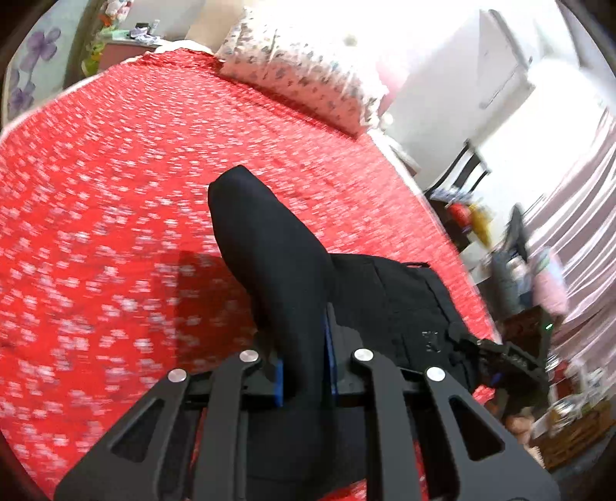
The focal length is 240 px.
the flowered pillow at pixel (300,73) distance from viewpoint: 28.3 in
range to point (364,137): 44.7 in
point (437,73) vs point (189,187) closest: point (189,187)
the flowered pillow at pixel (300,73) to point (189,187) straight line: 29.4 in
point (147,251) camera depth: 8.1 in
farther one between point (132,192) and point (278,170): point (278,170)
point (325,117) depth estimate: 34.7 in
